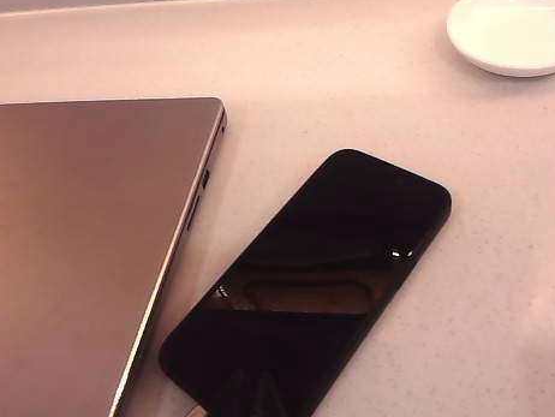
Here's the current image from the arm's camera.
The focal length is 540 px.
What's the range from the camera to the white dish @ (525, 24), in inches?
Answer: From where the picture was taken, the white dish @ (525, 24) is about 15.2 inches away.
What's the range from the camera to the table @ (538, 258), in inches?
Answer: From where the picture was taken, the table @ (538, 258) is about 10.8 inches away.
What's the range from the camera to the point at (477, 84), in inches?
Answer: From where the picture was taken, the point at (477, 84) is about 14.3 inches away.
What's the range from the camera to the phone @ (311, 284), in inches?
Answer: From where the picture was taken, the phone @ (311, 284) is about 11.0 inches away.
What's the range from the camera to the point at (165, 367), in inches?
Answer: From where the picture was taken, the point at (165, 367) is about 10.5 inches away.
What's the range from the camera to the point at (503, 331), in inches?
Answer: From where the picture was taken, the point at (503, 331) is about 10.1 inches away.
